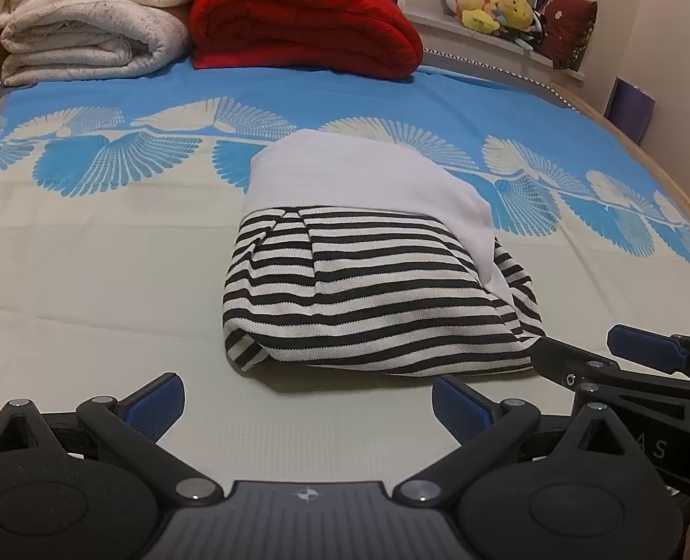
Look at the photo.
### the camera and the spot at pixel <522, 56> more than 50 centimetres apart? Answer yes or no.
Yes.

### how far past the spot at pixel <279, 225> is the spot at pixel <473, 55>, depth-wise
Use a full sentence.
The distance from the camera to the spot at pixel <473, 55> exceeds that to the spot at pixel <279, 225> by 98.7 centimetres.

### What depth would a depth sensor at the camera report for the spot at pixel <317, 50>? Use a full sentence.
From where the picture was taken, the spot at pixel <317, 50> is about 81.3 centimetres away.

